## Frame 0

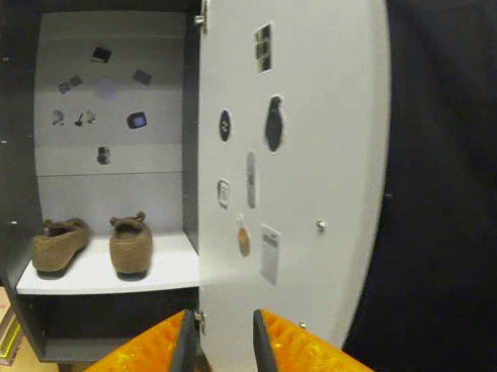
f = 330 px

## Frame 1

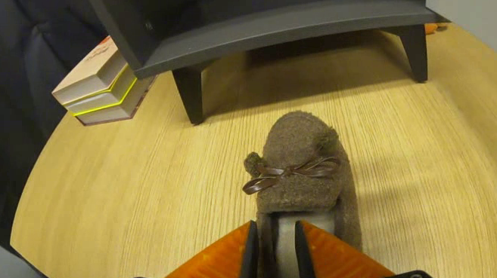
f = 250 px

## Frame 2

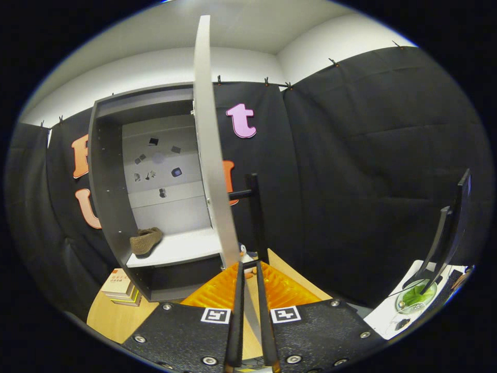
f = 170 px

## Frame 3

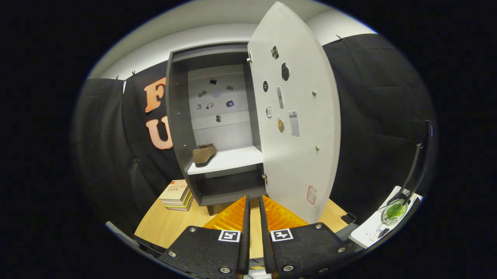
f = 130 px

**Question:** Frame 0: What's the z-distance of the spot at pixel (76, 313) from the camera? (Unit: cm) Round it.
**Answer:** around 64 cm

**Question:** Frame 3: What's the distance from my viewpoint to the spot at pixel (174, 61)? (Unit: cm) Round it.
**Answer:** around 36 cm

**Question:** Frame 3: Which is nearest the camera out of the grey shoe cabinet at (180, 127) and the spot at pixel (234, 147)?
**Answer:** the grey shoe cabinet at (180, 127)

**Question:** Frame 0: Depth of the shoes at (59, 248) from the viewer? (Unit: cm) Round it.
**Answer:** around 50 cm

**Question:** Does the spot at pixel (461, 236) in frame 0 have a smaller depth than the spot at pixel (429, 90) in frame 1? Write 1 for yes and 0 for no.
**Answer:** 0

